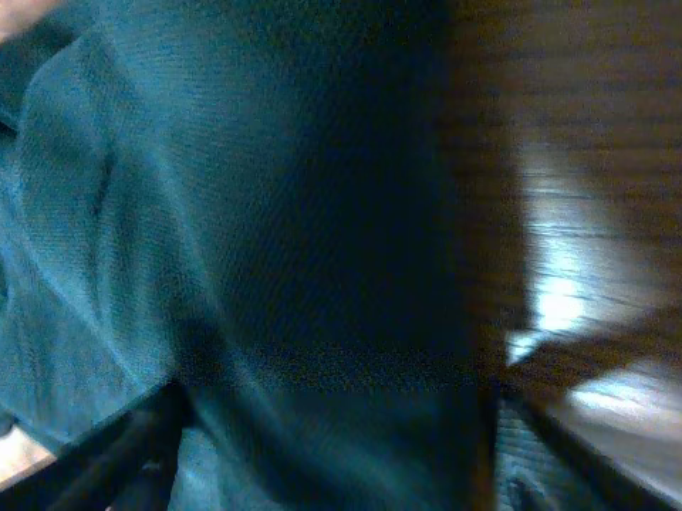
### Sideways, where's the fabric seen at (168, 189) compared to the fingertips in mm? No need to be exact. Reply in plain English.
Probably 31 millimetres left.

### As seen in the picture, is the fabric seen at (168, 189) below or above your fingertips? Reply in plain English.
The fabric seen at (168, 189) appears above the fingertips in the picture.

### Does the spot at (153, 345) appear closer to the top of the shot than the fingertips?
Yes.

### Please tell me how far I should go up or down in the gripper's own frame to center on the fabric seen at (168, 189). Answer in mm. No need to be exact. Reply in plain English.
Moving 46 millimetres up aligns it.

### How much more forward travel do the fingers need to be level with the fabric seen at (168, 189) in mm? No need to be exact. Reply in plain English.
The fabric seen at (168, 189) is 11 millimetres ahead.

